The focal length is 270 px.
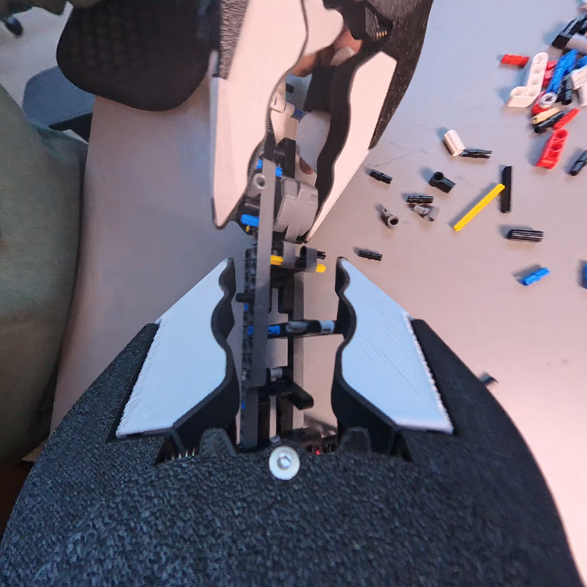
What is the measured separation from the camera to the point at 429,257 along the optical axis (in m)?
0.189

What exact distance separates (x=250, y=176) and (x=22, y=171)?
0.707ft

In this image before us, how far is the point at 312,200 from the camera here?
154mm

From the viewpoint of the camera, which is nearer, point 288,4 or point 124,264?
point 288,4

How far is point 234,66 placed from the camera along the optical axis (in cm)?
10.4

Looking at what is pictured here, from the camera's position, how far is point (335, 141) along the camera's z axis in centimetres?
14.9

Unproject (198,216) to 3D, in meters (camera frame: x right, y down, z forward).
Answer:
(-0.082, -0.067, 0.233)

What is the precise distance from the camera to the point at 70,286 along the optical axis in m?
0.244

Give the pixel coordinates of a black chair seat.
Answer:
(131,41)

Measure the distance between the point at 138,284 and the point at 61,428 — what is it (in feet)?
0.666

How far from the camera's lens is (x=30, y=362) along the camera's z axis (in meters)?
0.222

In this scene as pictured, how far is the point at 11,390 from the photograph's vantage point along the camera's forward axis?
217 mm

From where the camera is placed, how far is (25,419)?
23.5 cm

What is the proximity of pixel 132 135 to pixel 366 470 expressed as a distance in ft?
1.076

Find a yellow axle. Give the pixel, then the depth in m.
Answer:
(479,206), 0.180 m

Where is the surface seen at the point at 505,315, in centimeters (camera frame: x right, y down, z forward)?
(13.4, 1.3, 17.5)

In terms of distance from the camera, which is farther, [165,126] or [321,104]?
[165,126]

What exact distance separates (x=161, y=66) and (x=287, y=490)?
323 millimetres

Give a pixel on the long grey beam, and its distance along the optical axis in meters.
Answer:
(260,315), 0.134 meters

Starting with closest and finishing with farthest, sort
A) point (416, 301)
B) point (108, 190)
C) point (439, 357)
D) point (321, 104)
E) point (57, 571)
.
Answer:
point (57, 571)
point (439, 357)
point (321, 104)
point (416, 301)
point (108, 190)
